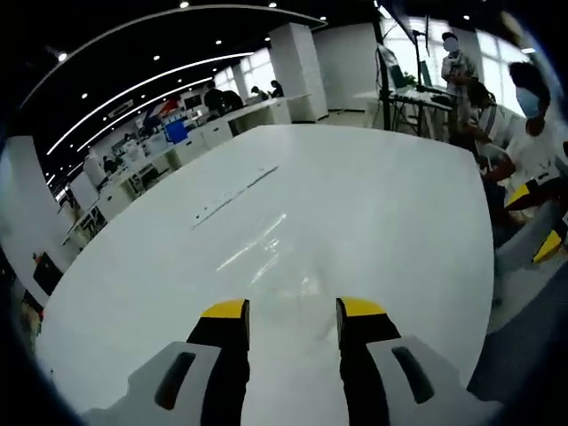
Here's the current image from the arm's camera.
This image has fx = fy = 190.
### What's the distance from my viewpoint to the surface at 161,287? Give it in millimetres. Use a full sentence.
From the lens, the surface at 161,287 is about 284 millimetres away.

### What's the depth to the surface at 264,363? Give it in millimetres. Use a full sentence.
The surface at 264,363 lies at roughly 168 millimetres from the camera.

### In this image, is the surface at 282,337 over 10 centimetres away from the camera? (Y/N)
Y.

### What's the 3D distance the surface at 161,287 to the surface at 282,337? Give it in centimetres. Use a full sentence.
Going straight from the surface at 161,287 to the surface at 282,337 covers 25.7 centimetres.

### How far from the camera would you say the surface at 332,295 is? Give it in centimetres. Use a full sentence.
The surface at 332,295 is at a depth of 22.4 centimetres.

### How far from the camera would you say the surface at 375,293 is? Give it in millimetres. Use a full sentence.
From the lens, the surface at 375,293 is about 208 millimetres away.

